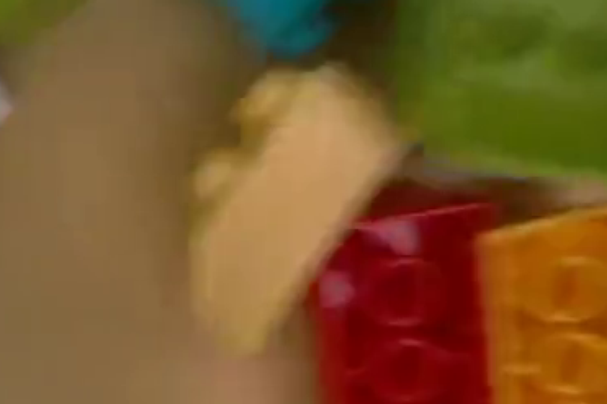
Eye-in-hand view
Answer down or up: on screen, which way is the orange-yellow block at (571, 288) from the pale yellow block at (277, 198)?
Down

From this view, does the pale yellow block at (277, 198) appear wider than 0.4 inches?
Yes

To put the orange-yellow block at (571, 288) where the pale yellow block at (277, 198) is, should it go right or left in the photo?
Left

